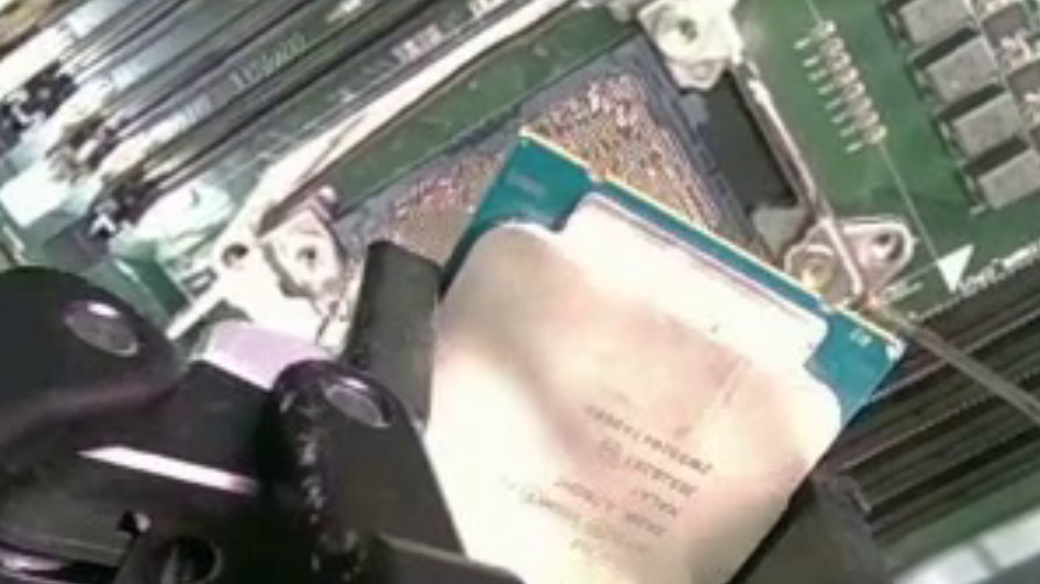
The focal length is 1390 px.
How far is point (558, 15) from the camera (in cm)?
21.5
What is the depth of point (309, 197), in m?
0.229
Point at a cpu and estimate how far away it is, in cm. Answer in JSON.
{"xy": [639, 424], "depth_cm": 14.3}
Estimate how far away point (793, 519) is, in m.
0.148
